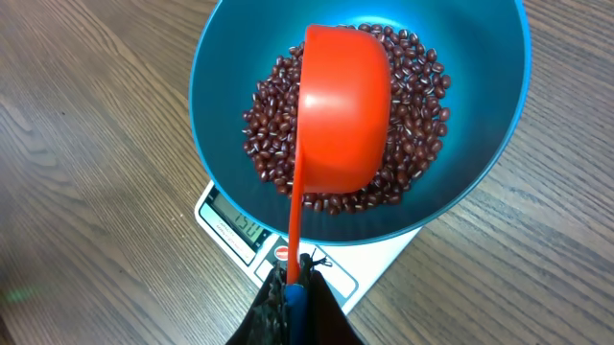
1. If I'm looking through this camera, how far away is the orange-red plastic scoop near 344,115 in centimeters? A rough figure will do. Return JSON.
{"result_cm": 10}
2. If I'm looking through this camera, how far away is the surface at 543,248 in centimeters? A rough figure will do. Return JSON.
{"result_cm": 20}
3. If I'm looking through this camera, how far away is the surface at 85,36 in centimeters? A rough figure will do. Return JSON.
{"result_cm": 37}
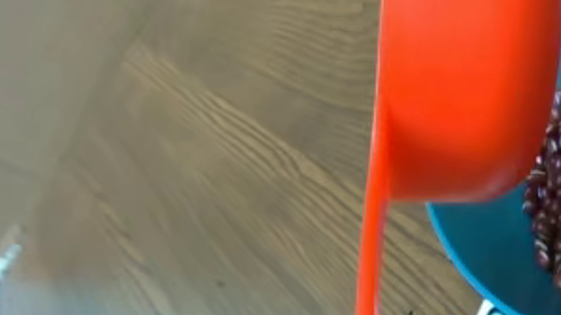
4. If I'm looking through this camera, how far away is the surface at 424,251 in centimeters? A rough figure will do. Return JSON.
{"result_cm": 33}
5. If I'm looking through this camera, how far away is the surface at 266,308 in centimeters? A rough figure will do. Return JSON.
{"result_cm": 42}
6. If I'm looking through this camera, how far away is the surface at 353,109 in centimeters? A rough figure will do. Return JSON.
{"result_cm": 43}
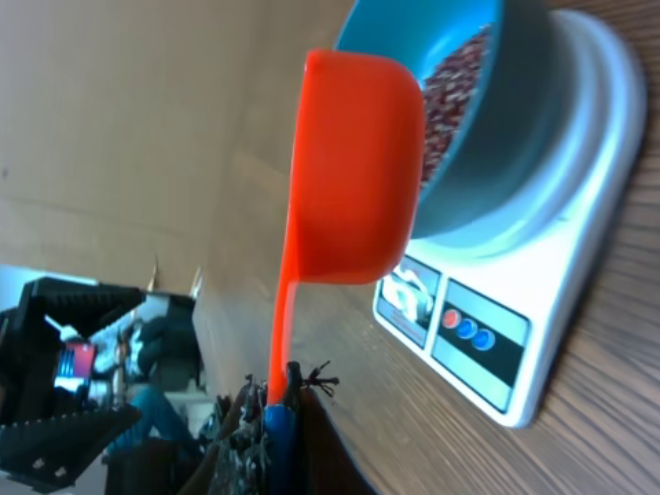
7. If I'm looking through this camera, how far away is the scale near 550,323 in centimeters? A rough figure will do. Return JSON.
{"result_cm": 23}
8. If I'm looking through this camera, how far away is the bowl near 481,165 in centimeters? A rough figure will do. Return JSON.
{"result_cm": 20}
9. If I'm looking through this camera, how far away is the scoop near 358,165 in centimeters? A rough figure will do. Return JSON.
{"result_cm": 10}
